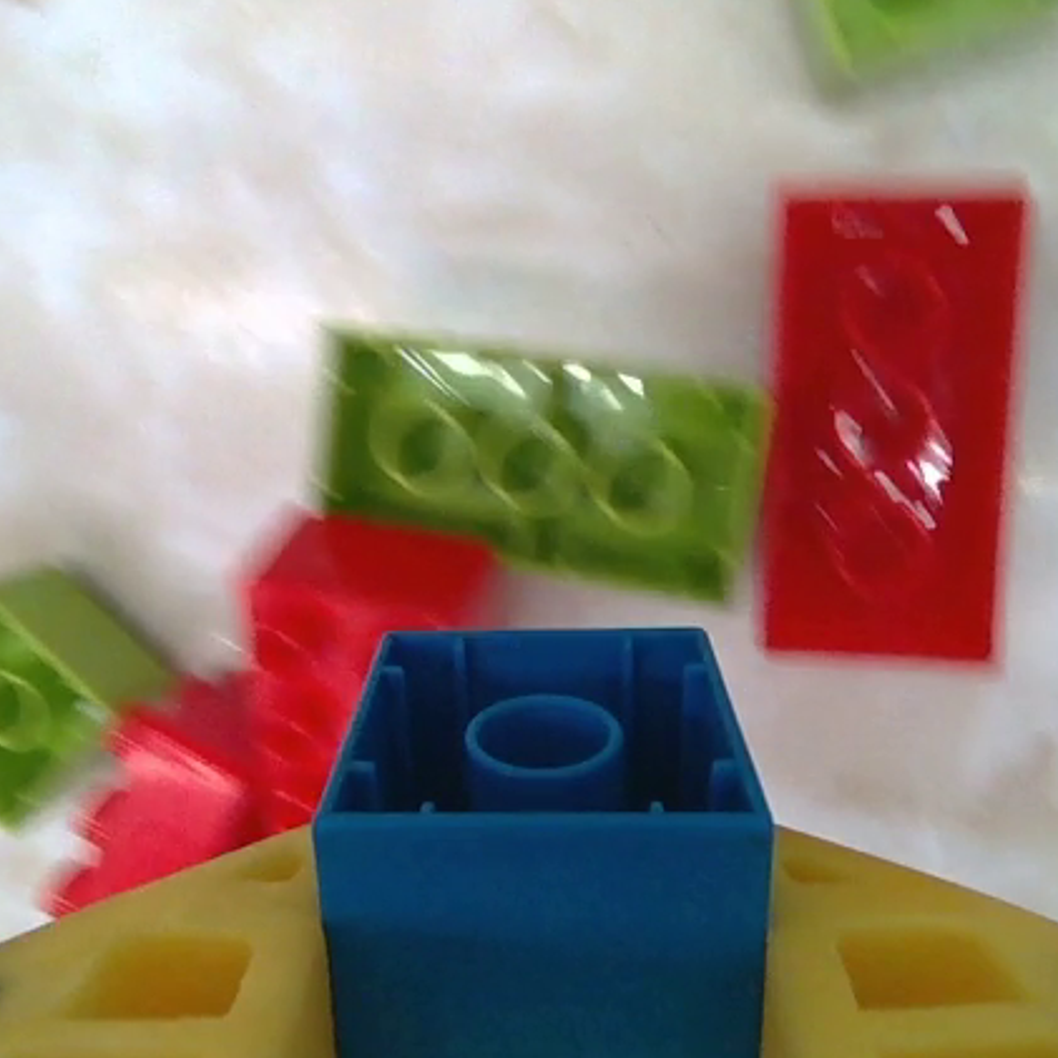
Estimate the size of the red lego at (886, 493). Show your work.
Physical size ~ 6.1 cm
Opposite edges: (876, 654), (906, 197)
Apparent size = sqrt((906 - 876)**2 + (654 - 197)**2) = 458 px
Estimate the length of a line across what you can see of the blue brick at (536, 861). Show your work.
Physical size ~ 3.1 cm
Opposite edges: (317, 861), (770, 861)
Apparent size = 770 - 317 = 453 px
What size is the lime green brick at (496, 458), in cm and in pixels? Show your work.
Physical size ~ 6.2 cm
Opposite edges: (333, 435), (753, 496)
Apparent size = sqrt((753 - 333)**2 + (496 - 435)**2) = 424 px
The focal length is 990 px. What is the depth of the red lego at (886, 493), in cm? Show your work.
Depth = focal length * physical size / apparent size = 990 * 6.1 / 458 = 13.2 cm
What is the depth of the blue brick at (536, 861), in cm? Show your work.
Depth = focal length * physical size / apparent size = 990 * 3.1 / 453 = 6.8 cm
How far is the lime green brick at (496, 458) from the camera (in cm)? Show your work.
Depth = focal length * physical size / apparent size = 990 * 6.2 / 424 = 14.5 cm
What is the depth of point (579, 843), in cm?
6.7
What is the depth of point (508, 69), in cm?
15.8
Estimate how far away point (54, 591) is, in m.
0.17
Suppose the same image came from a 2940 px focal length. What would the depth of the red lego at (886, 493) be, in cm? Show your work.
Depth = focal length * physical size / apparent size = 2940 * 6.1 / 458 = 39.2 cm
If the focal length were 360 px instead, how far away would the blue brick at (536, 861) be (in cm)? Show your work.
Depth = focal length * physical size / apparent size = 360 * 3.1 / 453 = 2.5 cm
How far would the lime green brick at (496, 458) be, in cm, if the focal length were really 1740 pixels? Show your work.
Depth = focal length * physical size / apparent size = 1740 * 6.2 / 424 = 25.4 cm
